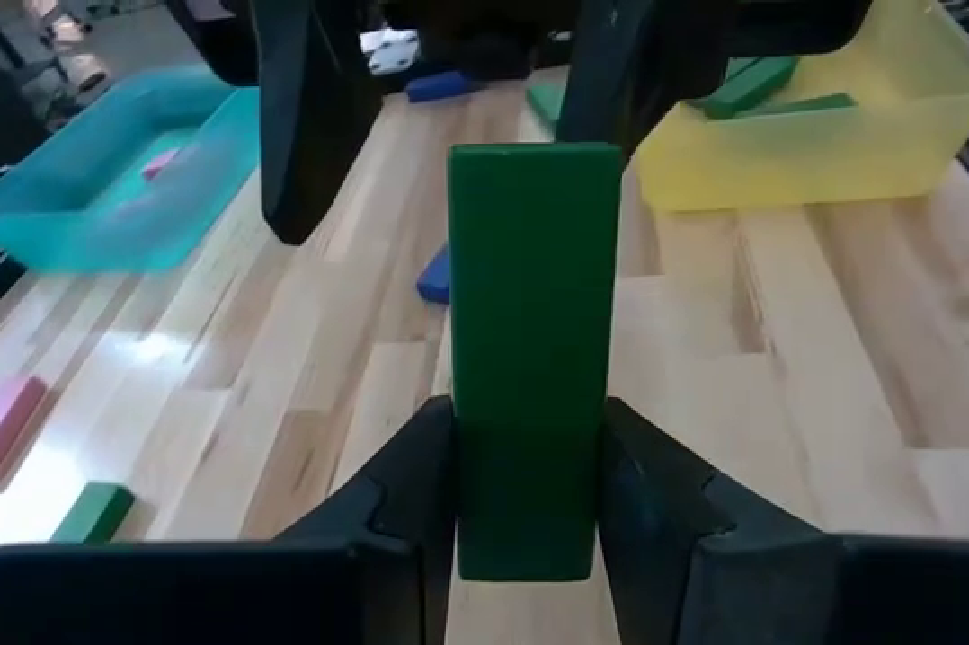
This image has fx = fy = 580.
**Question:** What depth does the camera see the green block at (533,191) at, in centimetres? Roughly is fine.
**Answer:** ~8 cm

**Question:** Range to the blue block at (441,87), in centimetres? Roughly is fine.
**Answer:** ~57 cm

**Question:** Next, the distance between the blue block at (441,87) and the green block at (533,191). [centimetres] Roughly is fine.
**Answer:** ~53 cm

